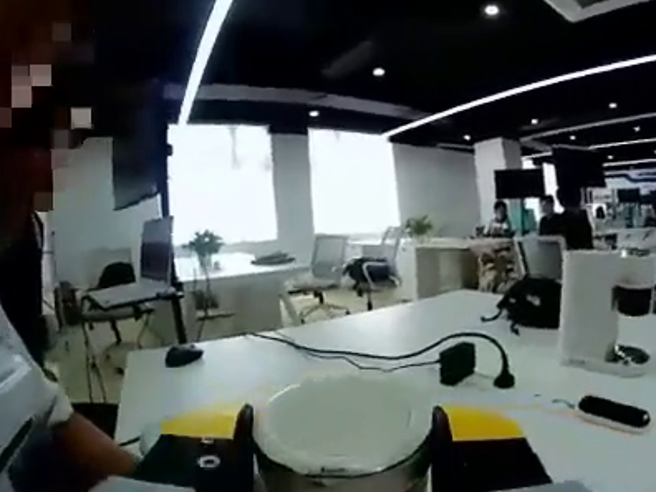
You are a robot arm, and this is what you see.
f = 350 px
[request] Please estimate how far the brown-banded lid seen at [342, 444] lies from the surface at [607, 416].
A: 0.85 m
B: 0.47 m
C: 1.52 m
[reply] B
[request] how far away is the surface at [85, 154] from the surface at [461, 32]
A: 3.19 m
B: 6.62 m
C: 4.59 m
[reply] C
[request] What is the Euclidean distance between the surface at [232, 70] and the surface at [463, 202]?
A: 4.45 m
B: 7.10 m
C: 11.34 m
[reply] A
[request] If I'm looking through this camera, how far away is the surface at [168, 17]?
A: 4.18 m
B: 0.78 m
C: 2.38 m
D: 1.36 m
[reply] C
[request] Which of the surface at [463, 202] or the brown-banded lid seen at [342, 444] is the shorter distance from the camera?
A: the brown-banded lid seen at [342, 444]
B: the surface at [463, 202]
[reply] A
